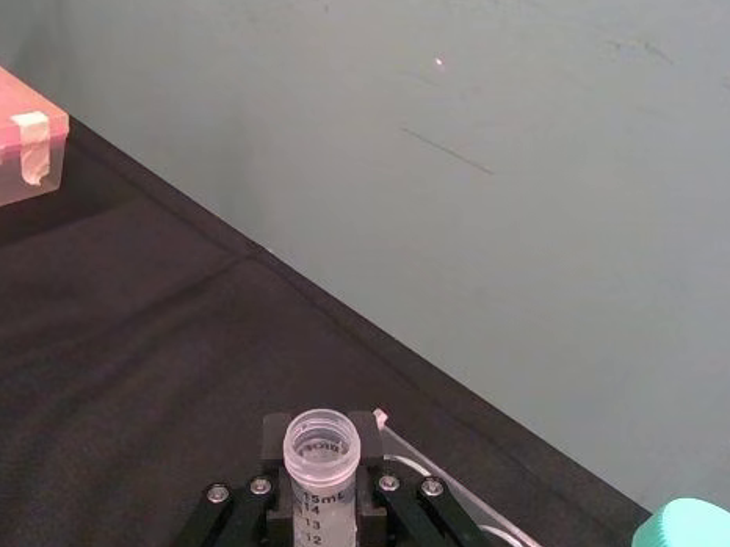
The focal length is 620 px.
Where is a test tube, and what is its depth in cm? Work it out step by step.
Location: (320, 441)
Edge pixels: (292, 483), (354, 483)
Size in the image = 354 - 292 = 62 px
Actual size ~ 1.4 cm
Depth = focal length * actual size / size in the image = 620 * 1.4 / 62 = 14.0 cm
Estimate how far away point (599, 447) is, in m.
0.700
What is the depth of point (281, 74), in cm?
79.2
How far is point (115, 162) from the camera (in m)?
0.447
